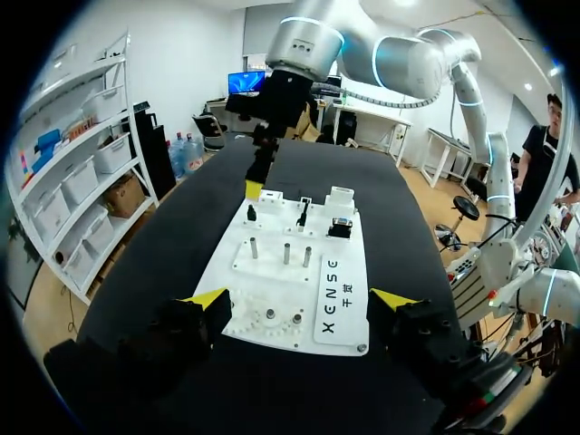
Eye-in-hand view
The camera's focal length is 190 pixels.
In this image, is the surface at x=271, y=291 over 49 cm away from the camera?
Nope
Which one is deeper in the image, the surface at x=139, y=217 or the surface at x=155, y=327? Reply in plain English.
Farther: the surface at x=139, y=217
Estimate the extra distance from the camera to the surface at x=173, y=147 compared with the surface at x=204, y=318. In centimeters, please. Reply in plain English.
Roughly 150.4 cm farther from the camera.
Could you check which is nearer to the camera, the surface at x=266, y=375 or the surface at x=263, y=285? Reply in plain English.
Going with the surface at x=266, y=375.
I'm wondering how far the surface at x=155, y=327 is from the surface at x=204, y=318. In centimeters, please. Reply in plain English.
2.5 cm or so.
